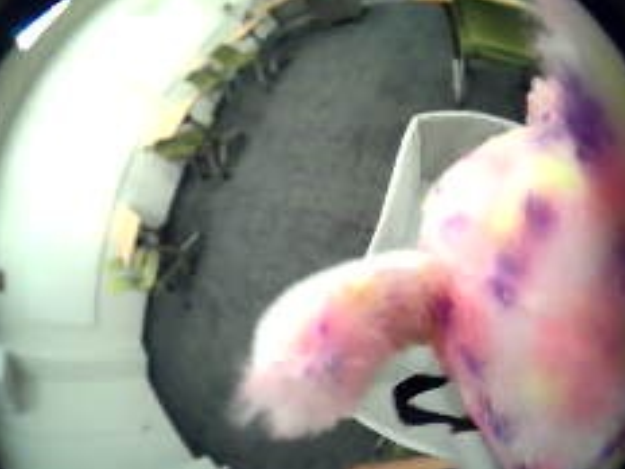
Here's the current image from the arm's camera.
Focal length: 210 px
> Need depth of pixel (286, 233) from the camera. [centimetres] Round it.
~137 cm.
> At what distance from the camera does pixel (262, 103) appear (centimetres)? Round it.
~196 cm.
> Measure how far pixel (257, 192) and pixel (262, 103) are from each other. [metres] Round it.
~1.14 m.
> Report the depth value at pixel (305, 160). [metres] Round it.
~1.48 m.
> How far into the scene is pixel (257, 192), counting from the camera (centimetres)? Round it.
~159 cm.
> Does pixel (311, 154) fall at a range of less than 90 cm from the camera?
No.
